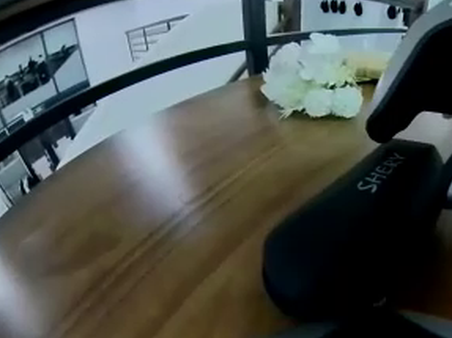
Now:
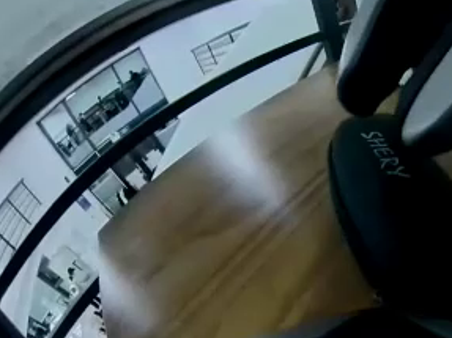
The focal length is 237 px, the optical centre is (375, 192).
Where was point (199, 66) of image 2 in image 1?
[129, 51]
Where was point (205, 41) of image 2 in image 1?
[142, 25]
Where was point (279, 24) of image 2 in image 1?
[215, 23]
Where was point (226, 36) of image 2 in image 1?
[163, 24]
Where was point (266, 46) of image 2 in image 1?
[200, 43]
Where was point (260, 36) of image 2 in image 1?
[195, 32]
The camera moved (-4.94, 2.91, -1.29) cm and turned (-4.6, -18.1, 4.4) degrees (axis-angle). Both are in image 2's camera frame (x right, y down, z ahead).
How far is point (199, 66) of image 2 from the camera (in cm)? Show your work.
In image 1: (129, 51)
Lens distortion: too large to triangulate
Estimated depth ≈ 394.2 cm
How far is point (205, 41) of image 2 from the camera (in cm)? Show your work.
In image 1: (142, 25)
Lens distortion: too large to triangulate
Estimated depth ≈ 351.4 cm
